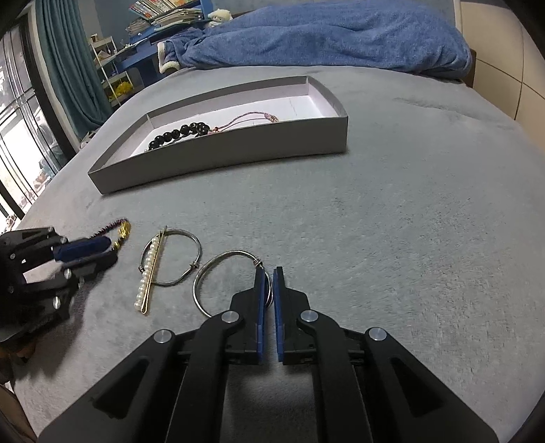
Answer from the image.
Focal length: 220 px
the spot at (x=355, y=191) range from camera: 152 mm
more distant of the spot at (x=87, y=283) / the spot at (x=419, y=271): the spot at (x=87, y=283)
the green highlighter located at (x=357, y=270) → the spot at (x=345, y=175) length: green highlighter not found
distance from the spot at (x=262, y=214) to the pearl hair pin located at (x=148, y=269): 87 mm
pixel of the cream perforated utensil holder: no cream perforated utensil holder visible
